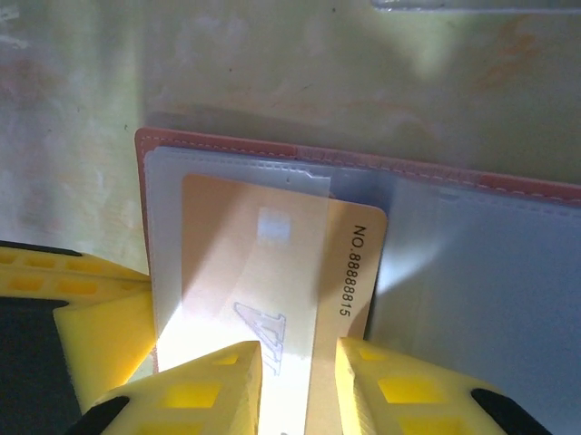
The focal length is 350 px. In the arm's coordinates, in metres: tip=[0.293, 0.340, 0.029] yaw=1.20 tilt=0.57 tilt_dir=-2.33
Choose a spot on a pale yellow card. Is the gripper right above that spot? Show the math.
Pale yellow card: pixel (272, 263)
Going straight down, the gripper lands at: (307, 347)
Gap right in the picture ≈ -0.009 m
Gap up in the picture ≈ 0.024 m
Picture right, in the arm's axes = (cos(yaw), sin(yaw)) = (cos(1.20), sin(1.20)) = (0.362, 0.932)
Picture up, in the arm's axes = (-sin(yaw), cos(yaw)) = (-0.932, 0.362)
Move = gap right × picture right + gap up × picture up = -0.009 × (0.362, 0.932) + 0.024 × (-0.932, 0.362) = (-0.026, 0.000) m
New position = tip + move = (0.293, 0.340) + (-0.026, 0.000) = (0.267, 0.340) m
Distance to move = √((-0.026)² + 0.000²) = 0.026 m
Lined up (within 0.02 m)? 0.026 ≥ 0.02, so no
